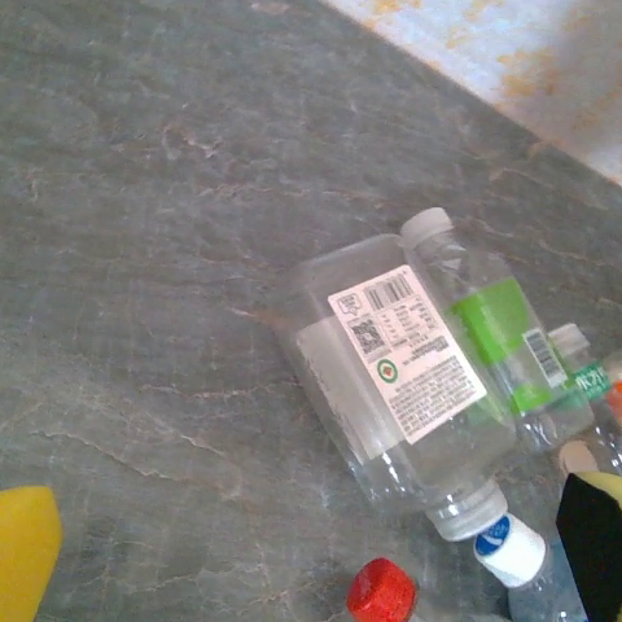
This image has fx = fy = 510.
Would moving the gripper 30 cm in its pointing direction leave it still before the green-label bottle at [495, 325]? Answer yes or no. no
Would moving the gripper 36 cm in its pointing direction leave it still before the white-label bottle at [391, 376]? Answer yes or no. no
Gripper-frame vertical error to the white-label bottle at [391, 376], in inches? down by 2.8 in
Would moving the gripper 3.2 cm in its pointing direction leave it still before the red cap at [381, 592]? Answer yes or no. yes
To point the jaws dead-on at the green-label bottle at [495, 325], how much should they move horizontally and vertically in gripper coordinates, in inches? right by 4.2 in and down by 2.4 in
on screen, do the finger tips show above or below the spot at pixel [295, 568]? above
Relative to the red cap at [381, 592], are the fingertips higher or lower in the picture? higher
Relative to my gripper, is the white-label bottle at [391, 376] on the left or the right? right
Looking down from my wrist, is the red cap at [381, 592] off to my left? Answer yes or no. no
